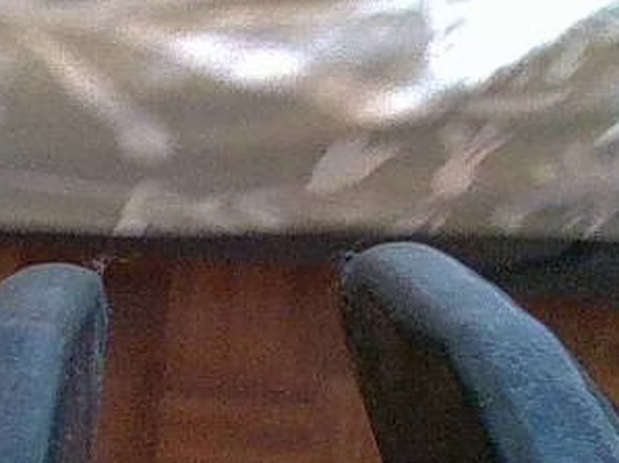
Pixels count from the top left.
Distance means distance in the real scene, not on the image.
- Length of the straight line joining the spot at (x=605, y=156) and the spot at (x=580, y=133)?
- about 2.1 cm
- Looking at this photo, would you say the spot at (x=580, y=133) is nearer to the camera than the spot at (x=479, y=402)?
- no
- Can you tell me whether the spot at (x=605, y=156) or the spot at (x=92, y=7) is closer to the camera?
- the spot at (x=92, y=7)
- If you measured straight from the spot at (x=551, y=19) to the spot at (x=148, y=209) with a ruler, what would you get?
- about 18.3 cm
